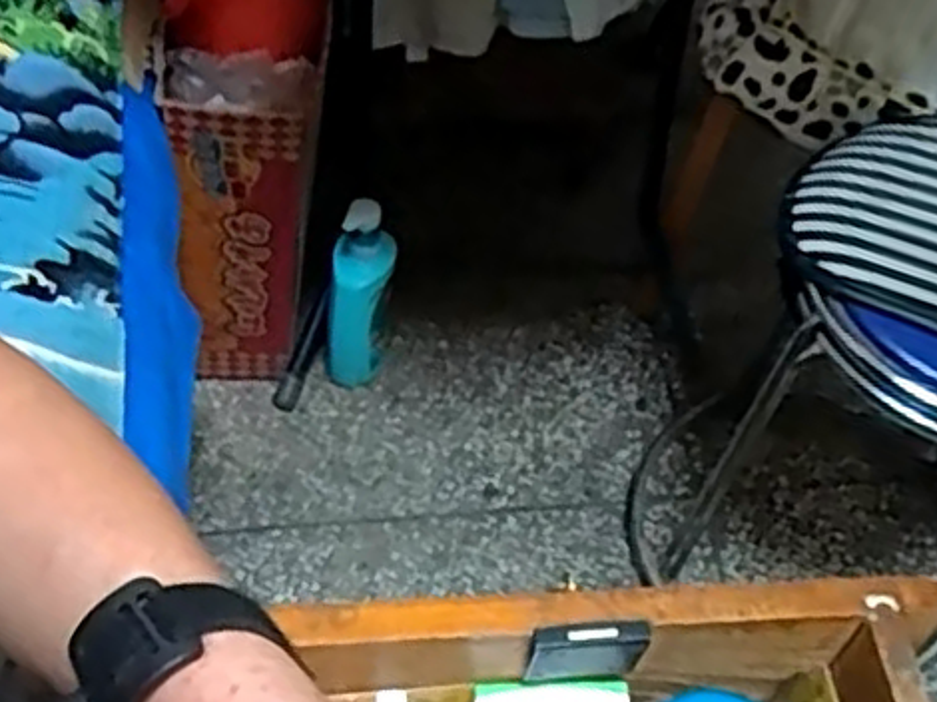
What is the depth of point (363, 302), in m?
1.242
